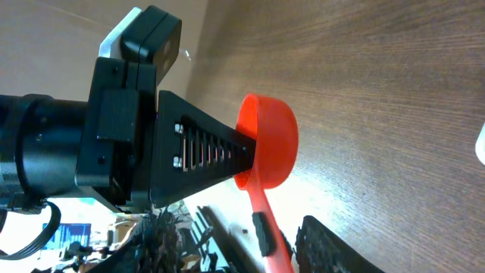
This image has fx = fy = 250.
The red measuring scoop @ (267, 120): offset from the fingertips, in the hand frame? No need to be exact.
Answer:
2 centimetres right / 2 centimetres up / 6 centimetres forward
